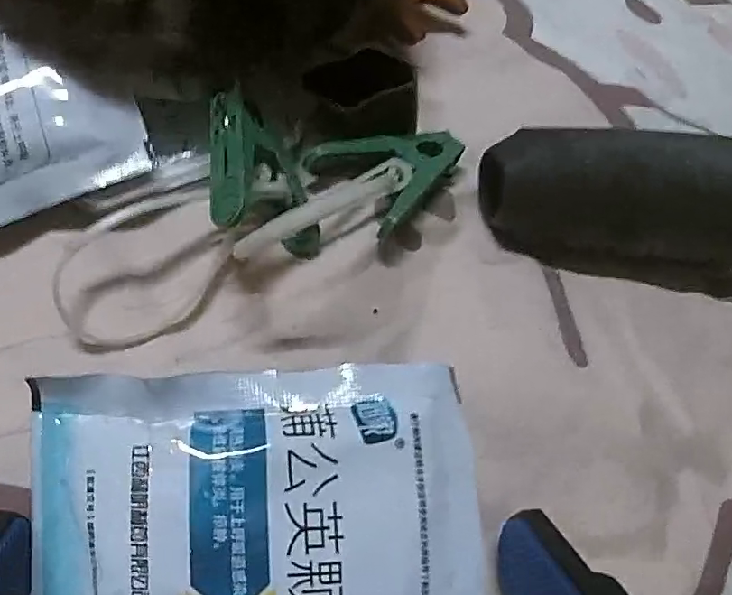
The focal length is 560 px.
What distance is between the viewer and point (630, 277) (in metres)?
0.162

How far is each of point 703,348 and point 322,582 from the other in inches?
5.39

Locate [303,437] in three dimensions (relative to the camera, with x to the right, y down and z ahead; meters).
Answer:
(-0.013, 0.029, 0.113)

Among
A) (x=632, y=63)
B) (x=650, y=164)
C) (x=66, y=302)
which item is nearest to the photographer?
(x=66, y=302)

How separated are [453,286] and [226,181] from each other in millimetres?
64

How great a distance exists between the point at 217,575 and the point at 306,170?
0.106 m

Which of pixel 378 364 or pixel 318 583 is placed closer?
pixel 318 583

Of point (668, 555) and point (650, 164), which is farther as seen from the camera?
point (650, 164)

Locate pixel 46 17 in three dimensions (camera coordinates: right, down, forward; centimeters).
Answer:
(-7.9, -7.7, 11.5)

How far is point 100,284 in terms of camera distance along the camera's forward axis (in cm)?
12.8

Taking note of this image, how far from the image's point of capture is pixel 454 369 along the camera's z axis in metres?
0.134

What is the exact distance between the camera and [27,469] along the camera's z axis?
10.4cm

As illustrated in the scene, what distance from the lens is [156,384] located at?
11.4 centimetres

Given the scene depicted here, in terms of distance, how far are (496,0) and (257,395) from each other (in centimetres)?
21.5

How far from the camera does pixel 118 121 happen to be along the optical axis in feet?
0.432

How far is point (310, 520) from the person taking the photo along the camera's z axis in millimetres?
105

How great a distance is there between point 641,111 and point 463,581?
0.648ft

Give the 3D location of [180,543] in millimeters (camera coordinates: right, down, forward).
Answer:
(-36, 49, 98)

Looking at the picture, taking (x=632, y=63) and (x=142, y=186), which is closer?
(x=142, y=186)

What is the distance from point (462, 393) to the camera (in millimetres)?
132

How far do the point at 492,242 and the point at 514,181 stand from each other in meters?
0.019

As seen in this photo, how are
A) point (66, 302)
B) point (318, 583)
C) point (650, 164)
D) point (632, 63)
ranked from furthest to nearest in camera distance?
point (632, 63) → point (650, 164) → point (66, 302) → point (318, 583)

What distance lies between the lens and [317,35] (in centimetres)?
14.6
